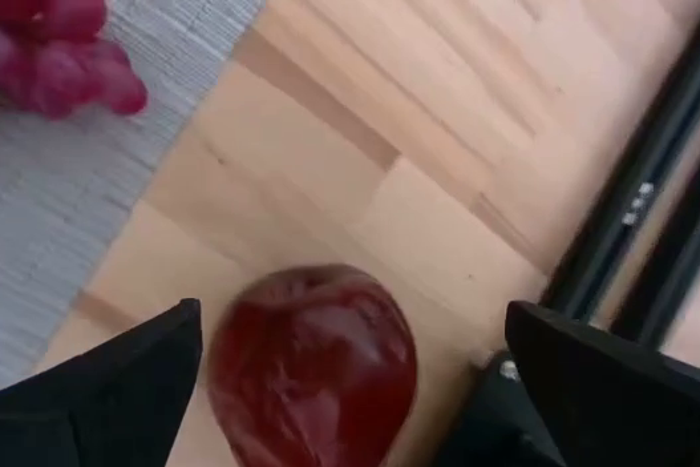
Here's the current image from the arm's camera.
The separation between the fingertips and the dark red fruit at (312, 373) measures 6 cm.
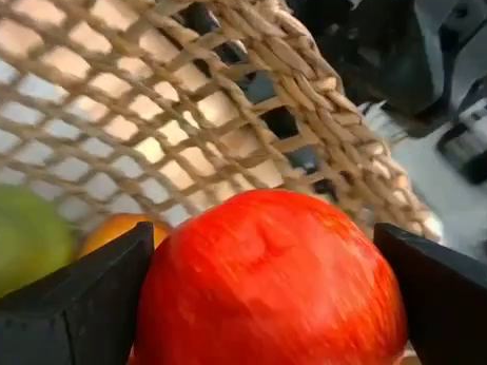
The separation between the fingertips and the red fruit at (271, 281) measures 3 cm.
